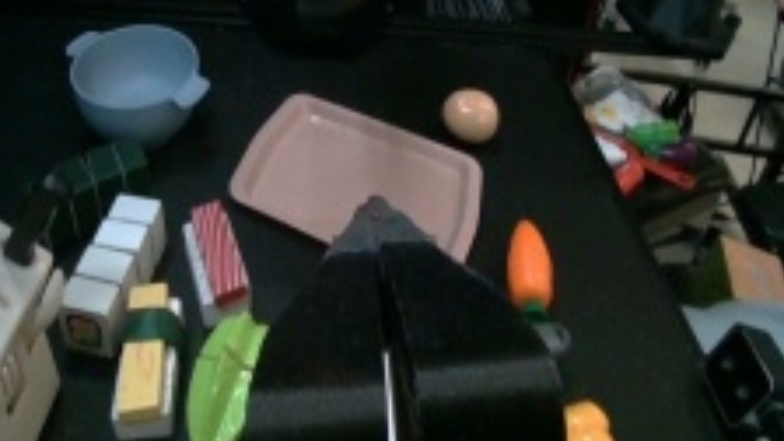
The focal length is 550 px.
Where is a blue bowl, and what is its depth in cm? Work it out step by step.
Pixel: (131, 75)
Edge pixels: (133, 25), (146, 143)
Span in the image = sqrt((146 - 133)**2 + (143 - 25)**2) = 119 px
Actual span ~ 11.0 cm
Distance from the camera = focal length * actual span / span in the image = 550 * 11.0 / 119 = 50.8 cm
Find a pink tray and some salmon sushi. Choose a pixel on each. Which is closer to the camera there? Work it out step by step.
Pink tray: pixel (351, 169), depth ~ 51.2 cm
Salmon sushi: pixel (215, 257), depth ~ 40.2 cm
Depths: 40.2 < 51.2
Closer to the camera: salmon sushi
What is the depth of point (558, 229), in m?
0.490
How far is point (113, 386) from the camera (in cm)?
36.0
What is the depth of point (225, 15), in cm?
65.6
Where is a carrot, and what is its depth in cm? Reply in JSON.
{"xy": [526, 264], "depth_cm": 42.3}
